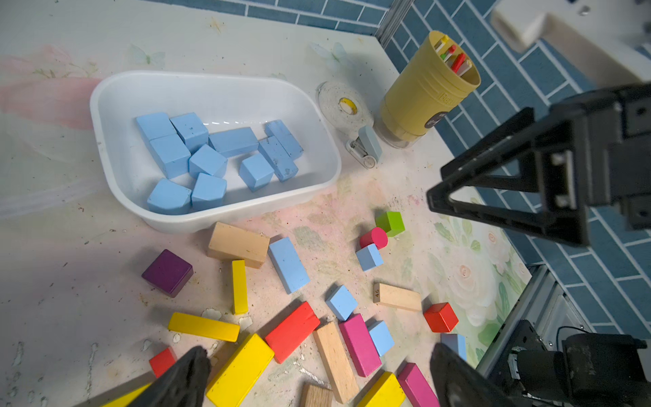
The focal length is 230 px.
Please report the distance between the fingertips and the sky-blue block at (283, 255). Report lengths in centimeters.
Approximately 19 cm.
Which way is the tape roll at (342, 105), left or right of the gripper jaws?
Right.
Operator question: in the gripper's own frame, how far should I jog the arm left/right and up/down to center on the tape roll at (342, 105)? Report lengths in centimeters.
Right 5 cm, then up 7 cm.
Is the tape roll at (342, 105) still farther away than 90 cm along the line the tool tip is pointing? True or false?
False.
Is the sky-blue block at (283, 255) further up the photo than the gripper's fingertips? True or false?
True.
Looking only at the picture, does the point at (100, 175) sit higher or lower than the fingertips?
Higher.
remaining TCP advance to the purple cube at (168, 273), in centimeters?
Approximately 10 cm.
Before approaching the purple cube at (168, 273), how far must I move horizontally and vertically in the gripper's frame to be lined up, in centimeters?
Left 14 cm, then down 5 cm.
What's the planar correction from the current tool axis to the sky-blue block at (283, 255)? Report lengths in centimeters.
Left 4 cm, then down 7 cm.
